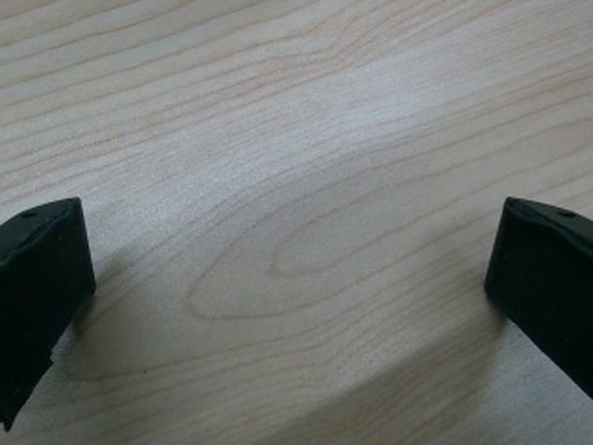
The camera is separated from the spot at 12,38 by 118 mm.
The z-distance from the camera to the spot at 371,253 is 104 mm.
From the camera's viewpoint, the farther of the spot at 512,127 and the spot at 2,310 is the spot at 512,127.
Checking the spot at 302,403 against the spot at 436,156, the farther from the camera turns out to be the spot at 436,156.
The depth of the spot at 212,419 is 86 mm.
